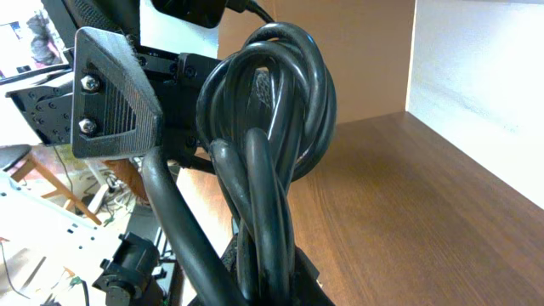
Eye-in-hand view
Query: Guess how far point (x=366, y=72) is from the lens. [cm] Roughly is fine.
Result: 90 cm
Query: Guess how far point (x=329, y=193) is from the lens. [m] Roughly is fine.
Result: 0.69 m
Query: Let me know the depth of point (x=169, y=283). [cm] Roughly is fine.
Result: 52 cm
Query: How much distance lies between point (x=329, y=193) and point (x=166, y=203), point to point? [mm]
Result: 656 mm
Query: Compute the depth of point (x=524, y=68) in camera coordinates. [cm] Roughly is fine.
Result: 53 cm
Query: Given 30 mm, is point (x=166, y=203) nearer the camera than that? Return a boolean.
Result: false
